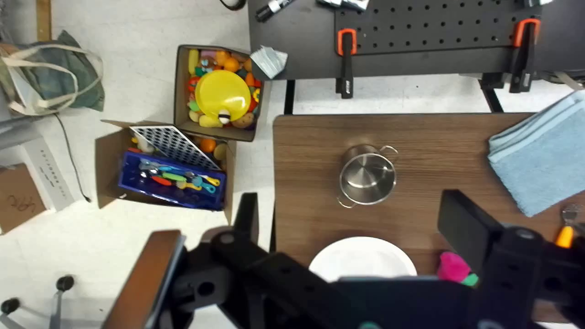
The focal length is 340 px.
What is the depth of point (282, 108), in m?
1.468
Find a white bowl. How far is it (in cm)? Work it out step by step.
Pixel: (363, 255)
Endpoints: (311, 261), (407, 254)
Apparent size = √((407 − 311)² + (261 − 254)²) = 96 px
Real size ≈ 18.6 cm
Depth = focal length × real size / apparent size = 340 × 18.6 / 96 = 65.9 cm
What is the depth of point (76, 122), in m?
1.654
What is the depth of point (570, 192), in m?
0.614
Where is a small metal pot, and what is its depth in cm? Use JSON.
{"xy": [368, 178], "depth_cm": 65.3}
